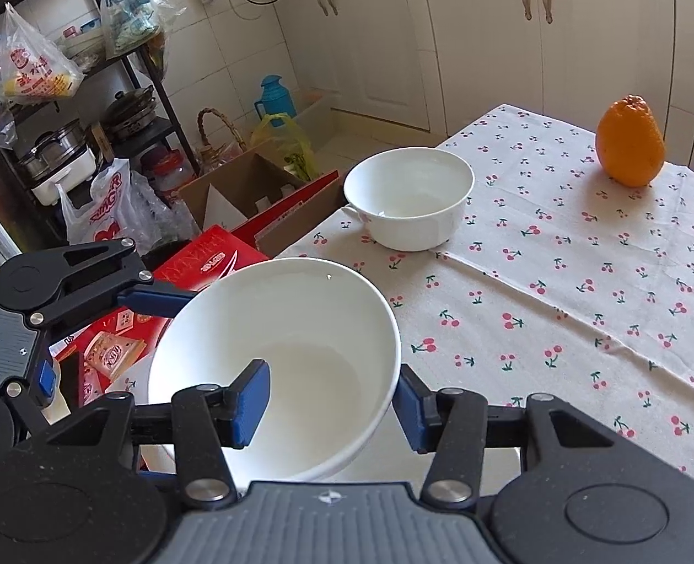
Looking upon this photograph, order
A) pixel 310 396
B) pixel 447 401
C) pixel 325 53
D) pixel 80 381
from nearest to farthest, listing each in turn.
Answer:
pixel 447 401, pixel 310 396, pixel 80 381, pixel 325 53

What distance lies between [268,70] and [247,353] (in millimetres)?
1832

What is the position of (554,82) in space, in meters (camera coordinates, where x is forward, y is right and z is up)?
(0.926, 0.574, 0.542)

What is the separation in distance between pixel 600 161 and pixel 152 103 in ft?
4.689

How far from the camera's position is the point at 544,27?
0.831 meters

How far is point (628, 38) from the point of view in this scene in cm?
67.1

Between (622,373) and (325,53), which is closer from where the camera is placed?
(622,373)

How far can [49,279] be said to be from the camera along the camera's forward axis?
6.61 inches

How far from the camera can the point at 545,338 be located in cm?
26.7

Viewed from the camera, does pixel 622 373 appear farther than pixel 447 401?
Yes

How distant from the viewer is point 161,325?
0.568m

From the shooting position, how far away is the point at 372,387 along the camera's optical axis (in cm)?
15.9

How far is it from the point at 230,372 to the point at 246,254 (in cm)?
47.0

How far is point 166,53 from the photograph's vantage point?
3.578ft

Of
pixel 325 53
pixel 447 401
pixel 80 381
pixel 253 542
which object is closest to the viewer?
pixel 253 542

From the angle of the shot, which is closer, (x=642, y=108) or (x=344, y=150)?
(x=642, y=108)

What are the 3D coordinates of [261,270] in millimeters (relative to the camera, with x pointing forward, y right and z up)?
(182, -39, 5)

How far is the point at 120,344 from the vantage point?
561 millimetres

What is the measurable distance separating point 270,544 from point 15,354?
164 millimetres

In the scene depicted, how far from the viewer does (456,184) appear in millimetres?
346

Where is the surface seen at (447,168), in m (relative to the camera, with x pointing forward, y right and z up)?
(0.355, 0.092, 0.102)

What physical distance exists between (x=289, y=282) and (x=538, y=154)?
1.226 ft

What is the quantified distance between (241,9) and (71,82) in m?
0.903
